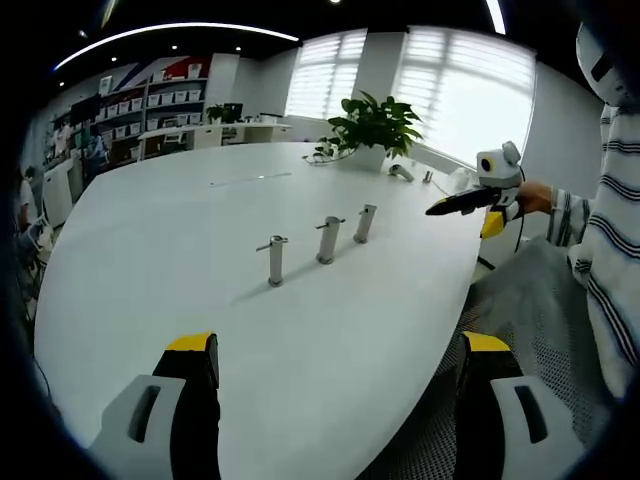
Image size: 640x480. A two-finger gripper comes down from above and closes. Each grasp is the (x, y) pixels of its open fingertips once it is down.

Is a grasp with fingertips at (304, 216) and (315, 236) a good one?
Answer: No

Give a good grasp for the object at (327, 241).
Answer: [[302, 240], [346, 240]]

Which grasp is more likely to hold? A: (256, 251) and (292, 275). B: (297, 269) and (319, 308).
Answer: A

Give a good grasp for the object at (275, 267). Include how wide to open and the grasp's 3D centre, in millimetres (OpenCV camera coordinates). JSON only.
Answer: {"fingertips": [[267, 250], [285, 272]], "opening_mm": 42, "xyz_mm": [-64, 19, 228]}

